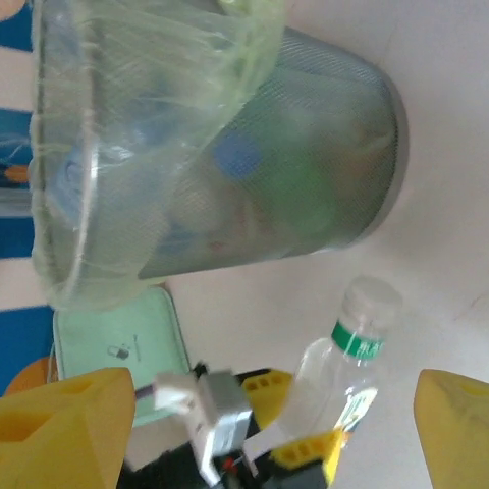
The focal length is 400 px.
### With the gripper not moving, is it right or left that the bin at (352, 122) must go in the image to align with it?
left

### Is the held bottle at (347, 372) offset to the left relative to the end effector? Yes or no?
no

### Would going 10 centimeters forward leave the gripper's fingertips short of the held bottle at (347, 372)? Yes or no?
yes

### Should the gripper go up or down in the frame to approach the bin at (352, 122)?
up

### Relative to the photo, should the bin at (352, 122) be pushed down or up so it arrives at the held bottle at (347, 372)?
down

